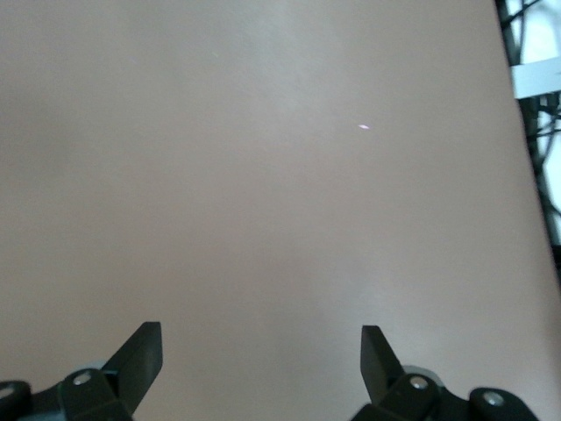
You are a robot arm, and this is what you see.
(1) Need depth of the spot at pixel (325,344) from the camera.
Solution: The depth is 471 millimeters.
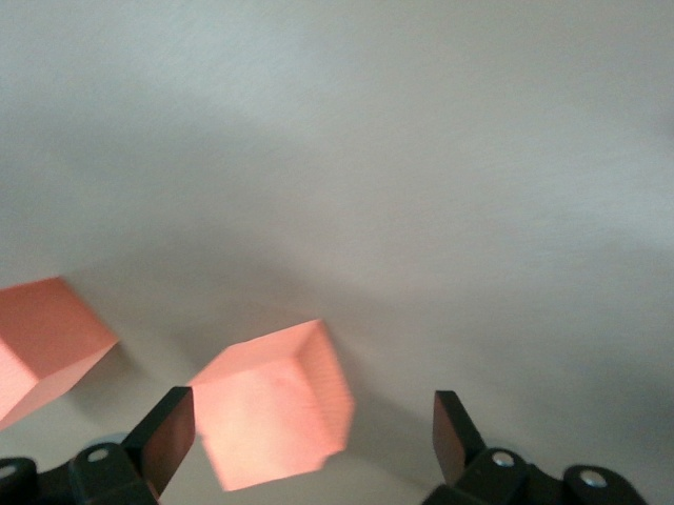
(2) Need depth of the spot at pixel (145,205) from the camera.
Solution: The depth is 251 millimeters.
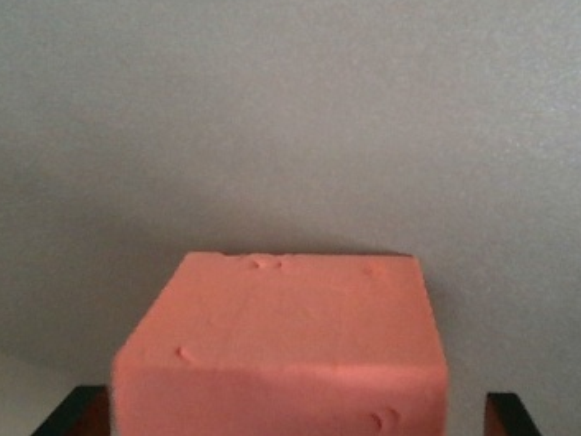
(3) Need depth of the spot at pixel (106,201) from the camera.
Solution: The depth is 173 millimeters.
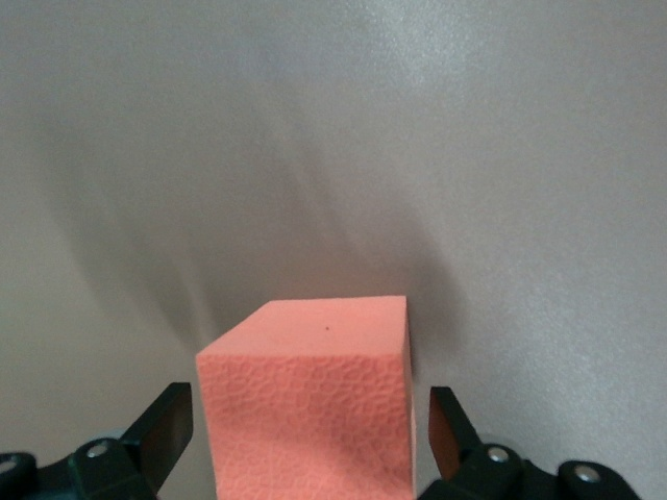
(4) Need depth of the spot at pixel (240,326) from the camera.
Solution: The depth is 140 millimeters.
